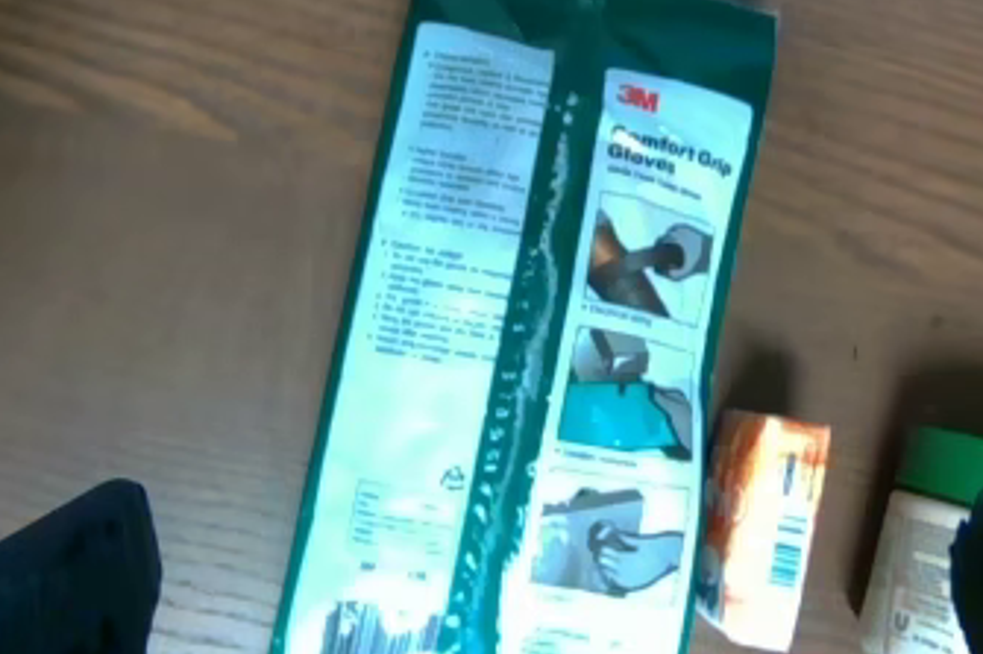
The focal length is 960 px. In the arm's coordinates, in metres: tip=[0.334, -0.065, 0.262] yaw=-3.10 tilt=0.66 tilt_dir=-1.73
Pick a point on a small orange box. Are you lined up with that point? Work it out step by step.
Small orange box: pixel (767, 450)
Going straight down, the gripper lands at: (440, 429)
Offset right in the image ~ 0.110 m
Offset up in the image ~ -0.006 m
Image right, in the arm's axes = (cos(yaw), sin(yaw)) = (cos(-3.10), sin(-3.10)) = (-0.999, -0.042)
Image up, in the arm's axes = (-sin(yaw), cos(yaw)) = (0.042, -0.999)
Move = offset right * image right + offset up * image up = 0.110 * (-0.999, -0.042) + (-0.006) * (0.042, -0.999) = (-0.110, 0.001) m
Target = tip + move = (0.334, -0.065) + (-0.110, 0.001) = (0.224, -0.064) m
Length of the move = sqrt((-0.110)**2 + 0.001**2) = 0.110 m
Lined up (within 0.02 m)? 0.110 >= 0.02, so no
